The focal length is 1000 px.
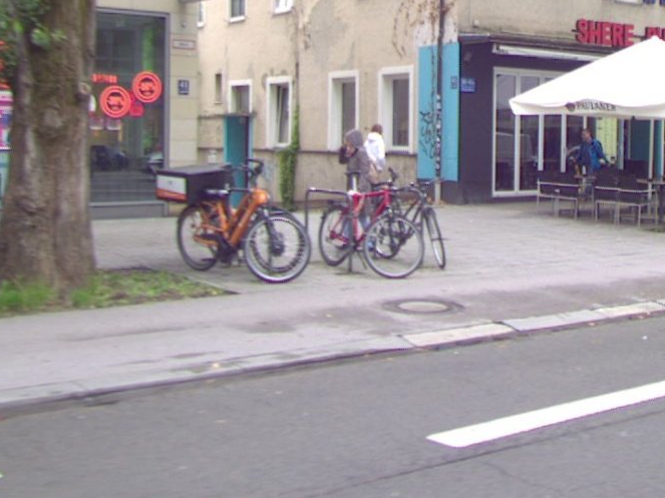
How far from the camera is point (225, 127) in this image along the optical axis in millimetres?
30308

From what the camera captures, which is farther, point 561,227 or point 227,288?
point 561,227

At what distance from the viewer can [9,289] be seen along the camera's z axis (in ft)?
30.5

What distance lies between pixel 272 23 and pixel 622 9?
32.0ft

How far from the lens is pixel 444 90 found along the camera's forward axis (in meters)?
21.3

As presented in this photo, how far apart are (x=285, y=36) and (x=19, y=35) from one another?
1859 centimetres

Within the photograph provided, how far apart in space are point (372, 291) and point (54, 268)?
303 centimetres

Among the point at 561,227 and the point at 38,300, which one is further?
the point at 561,227

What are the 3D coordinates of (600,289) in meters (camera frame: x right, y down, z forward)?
(2.82, 0.41, 10.30)

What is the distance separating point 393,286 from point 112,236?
5656 millimetres

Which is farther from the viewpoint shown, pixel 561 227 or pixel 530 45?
pixel 530 45

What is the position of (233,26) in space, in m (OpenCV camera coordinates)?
(-2.93, -6.42, 29.79)

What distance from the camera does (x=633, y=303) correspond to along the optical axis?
9692 millimetres

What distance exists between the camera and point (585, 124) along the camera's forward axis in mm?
22869

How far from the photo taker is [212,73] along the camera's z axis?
102 feet

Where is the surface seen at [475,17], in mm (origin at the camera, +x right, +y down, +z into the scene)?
(3107, -4814, 21032)

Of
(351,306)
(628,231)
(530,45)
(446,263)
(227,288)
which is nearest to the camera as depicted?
(351,306)

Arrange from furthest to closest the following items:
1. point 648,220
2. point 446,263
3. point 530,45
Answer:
point 530,45 > point 648,220 > point 446,263

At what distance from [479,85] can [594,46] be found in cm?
288

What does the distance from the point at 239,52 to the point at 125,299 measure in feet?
68.7

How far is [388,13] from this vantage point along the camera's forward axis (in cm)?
2292

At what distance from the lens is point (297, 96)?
1054 inches

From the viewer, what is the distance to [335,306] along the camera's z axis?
9.13 meters
